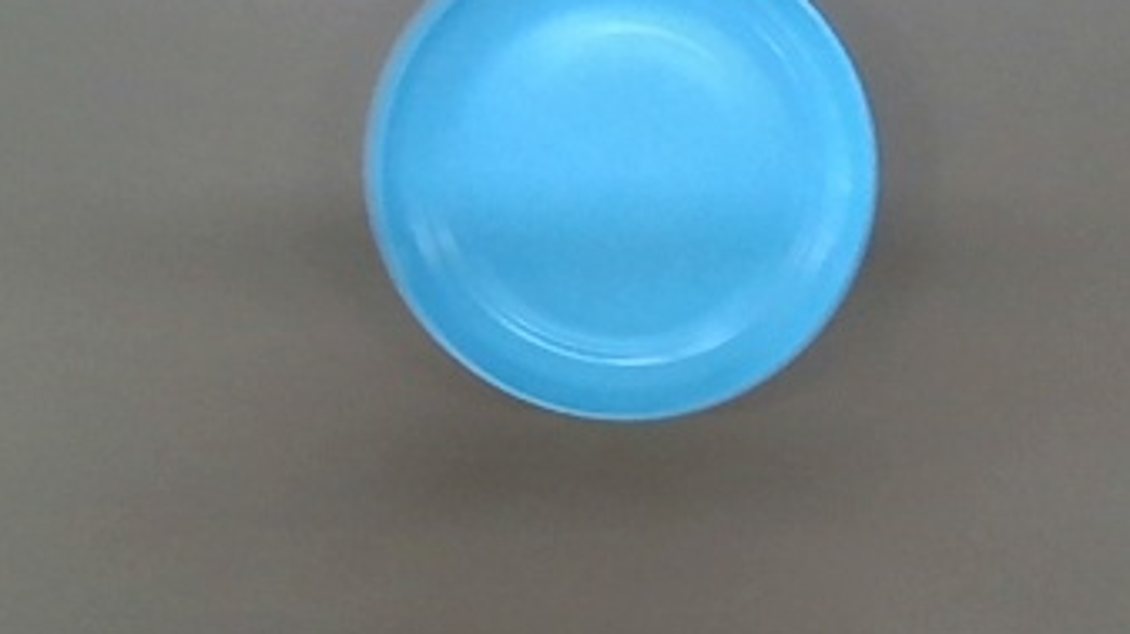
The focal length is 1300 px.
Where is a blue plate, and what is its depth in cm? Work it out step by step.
Pixel: (618, 125)
Opposite edges: (367, 169), (876, 169)
Apparent span = 876 - 367 = 509 px
True span ~ 19.8 cm
Depth = focal length * true span / apparent span = 1300 * 19.8 / 509 = 50.6 cm
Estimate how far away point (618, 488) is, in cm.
56.3
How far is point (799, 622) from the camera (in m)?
0.577
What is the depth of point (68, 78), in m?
0.524
